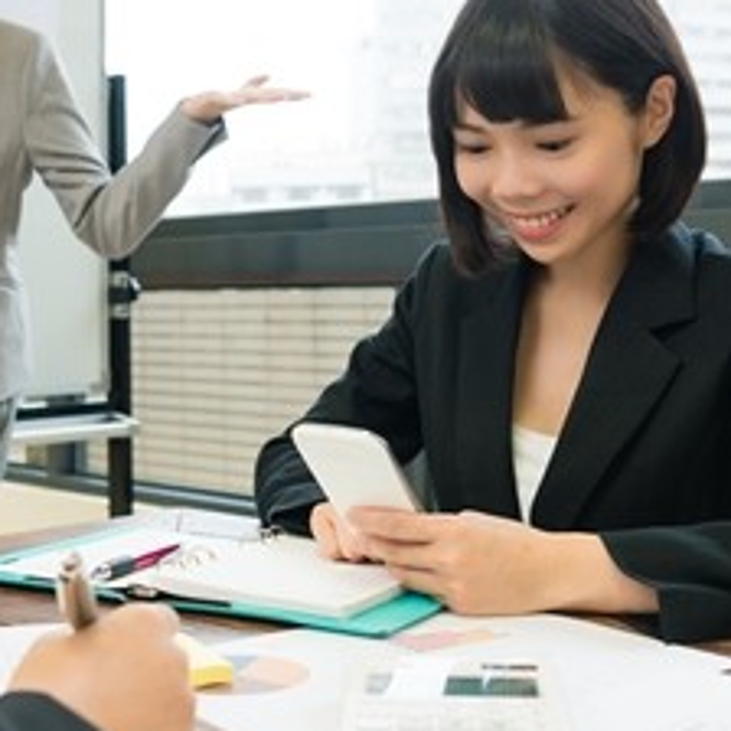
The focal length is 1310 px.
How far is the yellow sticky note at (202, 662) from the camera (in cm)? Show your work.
Edge pixels: (199, 640), (199, 691)
True size across the view ≈ 3.2 cm
Size in pixels = 691 - 640 = 51 px
Depth = focal length * true size / size in pixels = 1310 * 3.2 / 51 = 82.2 cm
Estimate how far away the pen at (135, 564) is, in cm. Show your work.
Edge pixels: (92, 576), (179, 549)
True size across the view ≈ 7.9 cm
Size in pixels = sqrt((179 - 92)^2 + (576 - 549)^2) = 91 px
Depth = focal length * true size / size in pixels = 1310 * 7.9 / 91 = 113.7 cm
